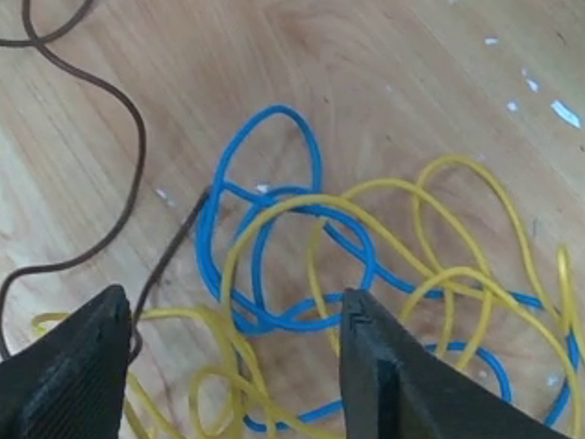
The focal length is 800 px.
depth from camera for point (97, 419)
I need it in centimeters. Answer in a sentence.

The range from the camera to point (97, 419) is 11.9 centimeters.

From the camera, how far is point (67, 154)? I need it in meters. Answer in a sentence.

The z-distance from the camera to point (67, 154) is 0.208 meters.

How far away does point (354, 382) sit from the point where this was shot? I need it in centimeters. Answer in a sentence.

In camera coordinates, point (354, 382) has a depth of 12.7 centimeters.

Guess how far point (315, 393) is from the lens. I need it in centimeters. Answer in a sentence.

The camera sees point (315, 393) at a depth of 19.5 centimeters.

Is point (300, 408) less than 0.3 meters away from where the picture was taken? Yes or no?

Yes.

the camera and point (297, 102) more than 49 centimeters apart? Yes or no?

No.

